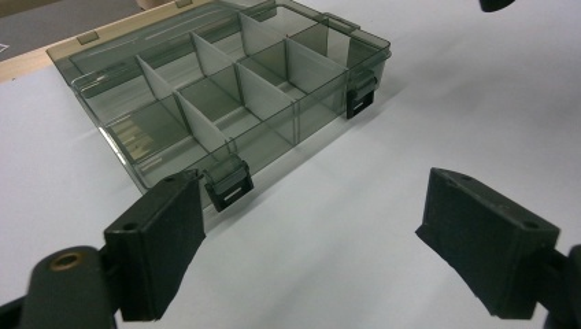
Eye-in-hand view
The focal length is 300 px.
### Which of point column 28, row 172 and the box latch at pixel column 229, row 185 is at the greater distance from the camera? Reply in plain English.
The more distant is point column 28, row 172.

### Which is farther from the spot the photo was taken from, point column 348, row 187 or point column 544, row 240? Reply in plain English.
It would be point column 348, row 187.

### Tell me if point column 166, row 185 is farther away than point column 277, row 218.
no

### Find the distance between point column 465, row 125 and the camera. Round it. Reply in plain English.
The camera is 23 centimeters from point column 465, row 125.

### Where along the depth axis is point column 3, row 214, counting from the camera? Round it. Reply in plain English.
19 centimeters or so.

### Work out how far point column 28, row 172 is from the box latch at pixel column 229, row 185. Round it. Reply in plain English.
Somewhere around 16 centimeters.

